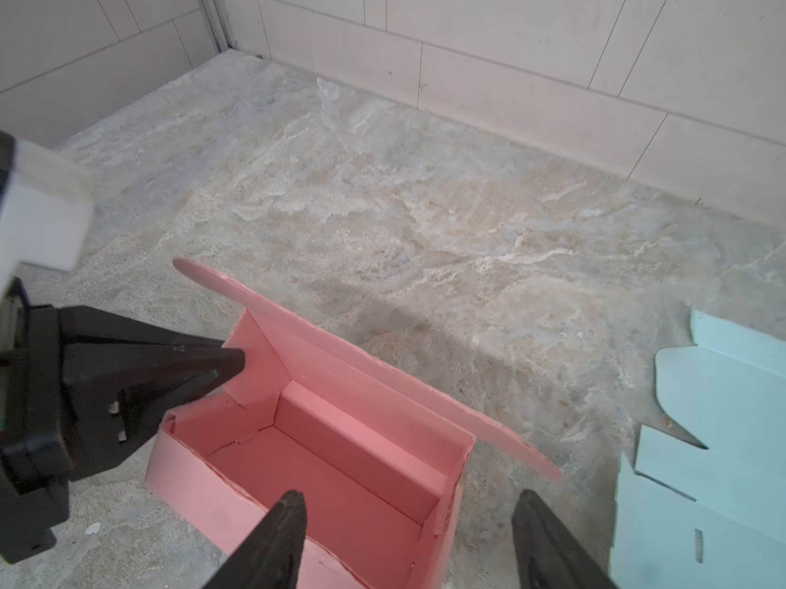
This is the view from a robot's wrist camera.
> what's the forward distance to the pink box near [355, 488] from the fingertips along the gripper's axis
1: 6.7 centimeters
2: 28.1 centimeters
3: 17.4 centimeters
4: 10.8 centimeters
4
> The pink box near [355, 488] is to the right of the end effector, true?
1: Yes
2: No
2
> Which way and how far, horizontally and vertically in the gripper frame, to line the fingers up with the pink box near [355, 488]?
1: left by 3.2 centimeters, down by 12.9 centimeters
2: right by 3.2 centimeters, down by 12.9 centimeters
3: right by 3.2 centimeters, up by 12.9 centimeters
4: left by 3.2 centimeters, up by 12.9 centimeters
1
